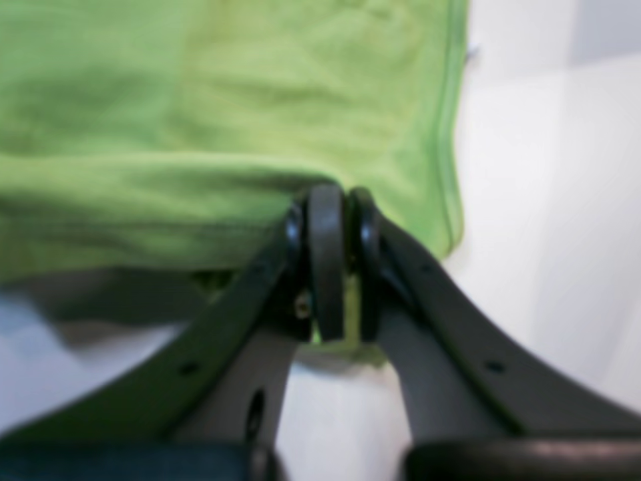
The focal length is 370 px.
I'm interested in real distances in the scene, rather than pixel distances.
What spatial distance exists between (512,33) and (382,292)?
0.197 metres

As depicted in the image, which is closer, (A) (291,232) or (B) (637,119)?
(A) (291,232)

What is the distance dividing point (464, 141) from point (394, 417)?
150mm

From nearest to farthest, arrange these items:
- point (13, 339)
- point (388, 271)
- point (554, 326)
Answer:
1. point (388, 271)
2. point (13, 339)
3. point (554, 326)

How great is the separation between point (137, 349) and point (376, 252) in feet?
0.400

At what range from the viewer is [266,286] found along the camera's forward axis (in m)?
0.080

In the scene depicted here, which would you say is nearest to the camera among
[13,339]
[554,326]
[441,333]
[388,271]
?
[441,333]

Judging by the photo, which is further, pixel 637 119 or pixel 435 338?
pixel 637 119

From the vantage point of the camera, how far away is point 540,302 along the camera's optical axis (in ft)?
0.663

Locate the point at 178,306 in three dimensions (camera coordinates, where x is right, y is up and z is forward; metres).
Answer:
(-0.059, -0.028, 0.158)

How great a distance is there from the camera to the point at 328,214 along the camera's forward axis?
0.312 ft

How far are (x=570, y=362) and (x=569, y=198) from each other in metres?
0.097

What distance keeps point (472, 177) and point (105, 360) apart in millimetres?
196

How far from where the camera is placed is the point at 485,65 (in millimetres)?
198

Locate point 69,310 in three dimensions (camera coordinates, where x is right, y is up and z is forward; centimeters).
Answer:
(-10.3, -2.9, 15.7)

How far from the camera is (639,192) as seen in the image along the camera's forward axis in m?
0.218

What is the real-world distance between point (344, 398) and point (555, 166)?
17.7cm

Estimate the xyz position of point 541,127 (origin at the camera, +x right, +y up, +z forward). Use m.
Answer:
(0.129, 0.066, 0.204)

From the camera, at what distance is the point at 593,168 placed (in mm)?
211

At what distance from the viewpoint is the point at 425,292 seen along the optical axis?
7.4 centimetres

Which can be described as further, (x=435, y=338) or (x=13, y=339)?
(x=13, y=339)

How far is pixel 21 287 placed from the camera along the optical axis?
6.04 inches

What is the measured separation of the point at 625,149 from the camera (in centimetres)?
21.7
